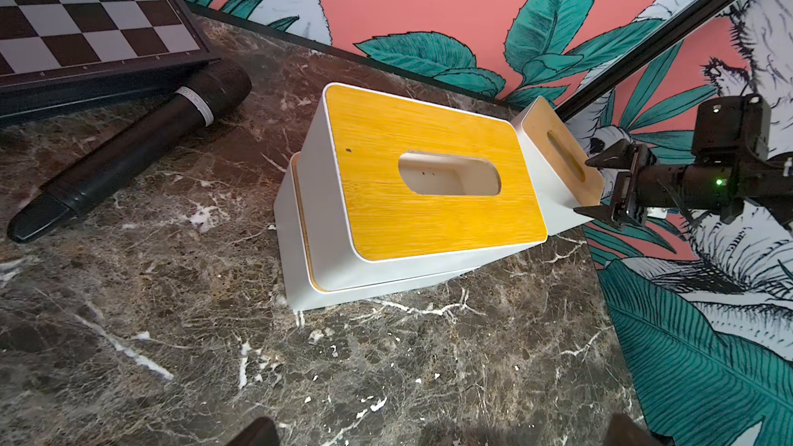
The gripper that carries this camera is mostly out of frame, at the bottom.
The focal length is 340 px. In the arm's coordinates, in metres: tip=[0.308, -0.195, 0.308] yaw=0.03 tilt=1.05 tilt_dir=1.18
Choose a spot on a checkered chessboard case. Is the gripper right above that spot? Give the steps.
Checkered chessboard case: pixel (85, 35)
Going straight down, the gripper lands at: (255, 421)
Error right in the picture ≈ -0.203 m
Error up in the picture ≈ 0.289 m
Picture right, in the arm's axes = (cos(yaw), sin(yaw)) = (cos(0.03), sin(0.03)) = (1.000, 0.030)
Picture up, in the arm's axes = (-sin(yaw), cos(yaw)) = (-0.030, 1.000)
Move = error right × picture right + error up × picture up = -0.203 × (1.000, 0.030) + 0.289 × (-0.030, 1.000) = (-0.212, 0.283) m
New position = tip + move = (0.308, -0.195) + (-0.212, 0.283) = (0.096, 0.088) m
Length of the move = √((-0.212)² + 0.283²) = 0.354 m
Lined up (within 0.02 m)? 0.354 ≥ 0.02, so no
